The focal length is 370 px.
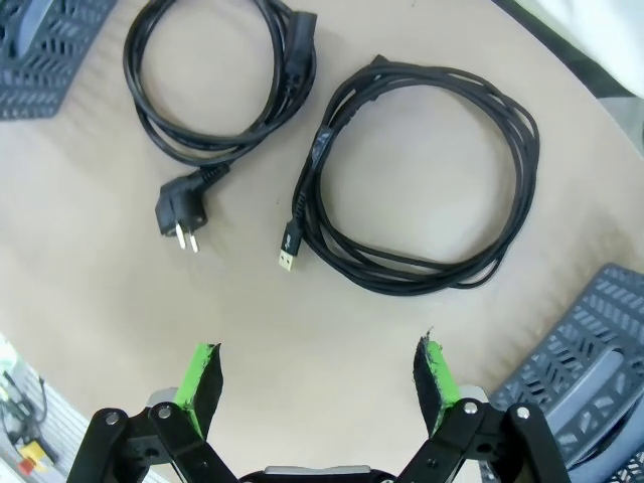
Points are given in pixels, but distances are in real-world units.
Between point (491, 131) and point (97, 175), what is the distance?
0.327 meters

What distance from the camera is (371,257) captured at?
0.266 metres

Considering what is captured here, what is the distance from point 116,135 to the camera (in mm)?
269

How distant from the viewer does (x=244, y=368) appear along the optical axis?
0.978ft

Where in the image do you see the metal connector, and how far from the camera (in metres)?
[288, 258], 0.257 metres

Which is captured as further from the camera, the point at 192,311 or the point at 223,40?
the point at 192,311

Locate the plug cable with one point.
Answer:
(303, 51)

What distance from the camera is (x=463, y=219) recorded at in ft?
0.823

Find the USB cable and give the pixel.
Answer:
(320, 151)

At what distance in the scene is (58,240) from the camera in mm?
298

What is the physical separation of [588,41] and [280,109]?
0.226m

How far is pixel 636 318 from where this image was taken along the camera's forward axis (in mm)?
177

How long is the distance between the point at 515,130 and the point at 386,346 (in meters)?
0.187

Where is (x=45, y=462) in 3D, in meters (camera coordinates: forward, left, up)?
(0.600, 0.700, -0.535)

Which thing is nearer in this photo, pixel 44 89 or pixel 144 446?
pixel 144 446

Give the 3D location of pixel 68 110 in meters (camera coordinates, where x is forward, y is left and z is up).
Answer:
(0.268, 0.243, 0.132)

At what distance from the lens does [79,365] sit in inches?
12.90

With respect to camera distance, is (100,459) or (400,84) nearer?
(100,459)

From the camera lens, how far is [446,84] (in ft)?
0.702

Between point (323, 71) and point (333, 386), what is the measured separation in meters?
0.248
